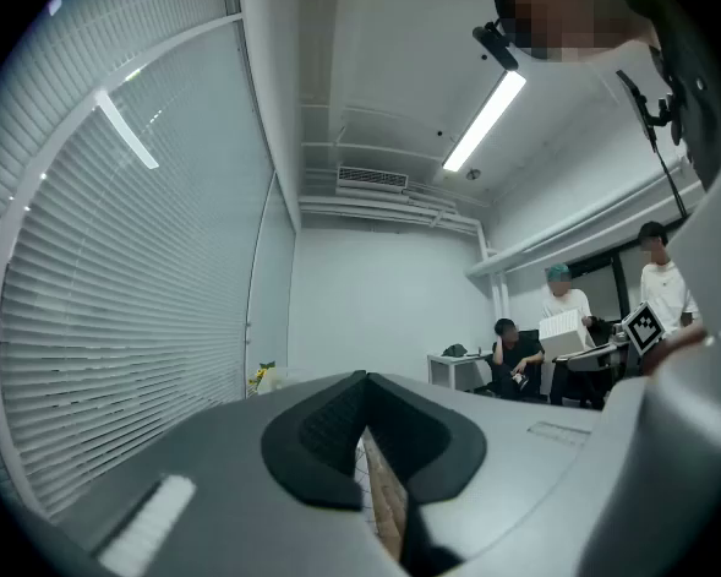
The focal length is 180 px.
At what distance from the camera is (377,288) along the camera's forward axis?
269.9 centimetres

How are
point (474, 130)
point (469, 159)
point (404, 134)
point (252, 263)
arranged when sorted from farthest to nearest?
point (469, 159)
point (404, 134)
point (474, 130)
point (252, 263)

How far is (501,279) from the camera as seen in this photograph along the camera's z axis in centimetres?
264.9

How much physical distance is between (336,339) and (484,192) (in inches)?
140.75

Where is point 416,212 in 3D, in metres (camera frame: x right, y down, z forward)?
(0.844, -1.144, 2.582)

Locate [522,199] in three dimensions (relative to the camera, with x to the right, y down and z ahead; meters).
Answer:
(2.553, -1.411, 2.164)

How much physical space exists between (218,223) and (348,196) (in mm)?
2006

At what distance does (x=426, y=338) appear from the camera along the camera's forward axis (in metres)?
2.652

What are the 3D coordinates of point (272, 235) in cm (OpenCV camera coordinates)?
(-76.6, -45.5, 148.5)

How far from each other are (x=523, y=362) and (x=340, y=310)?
228.9 centimetres

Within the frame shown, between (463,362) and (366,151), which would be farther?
(366,151)

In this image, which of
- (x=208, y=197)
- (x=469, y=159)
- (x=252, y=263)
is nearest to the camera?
(x=208, y=197)

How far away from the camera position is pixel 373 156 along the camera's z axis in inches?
92.25

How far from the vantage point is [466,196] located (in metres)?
2.682

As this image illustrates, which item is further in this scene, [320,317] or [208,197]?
[320,317]

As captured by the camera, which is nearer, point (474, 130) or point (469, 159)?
point (474, 130)

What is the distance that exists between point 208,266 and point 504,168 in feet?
12.252

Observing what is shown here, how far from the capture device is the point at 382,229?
9.747 ft

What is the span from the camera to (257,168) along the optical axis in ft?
3.276

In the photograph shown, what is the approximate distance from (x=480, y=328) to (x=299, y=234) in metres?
3.384

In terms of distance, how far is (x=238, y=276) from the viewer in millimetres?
945

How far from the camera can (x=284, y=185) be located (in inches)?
61.91

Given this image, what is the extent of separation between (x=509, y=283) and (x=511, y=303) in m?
0.342
